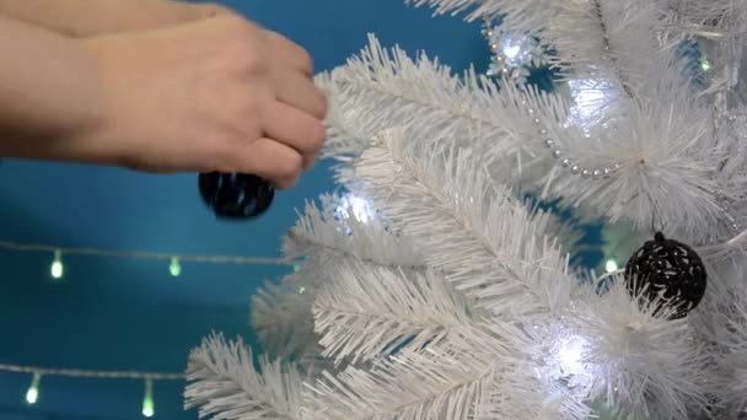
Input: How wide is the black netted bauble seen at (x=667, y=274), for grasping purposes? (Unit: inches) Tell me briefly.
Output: I'd say 2.0 inches.
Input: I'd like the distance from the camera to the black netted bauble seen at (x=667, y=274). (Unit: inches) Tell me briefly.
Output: The black netted bauble seen at (x=667, y=274) sits about 29.5 inches away.
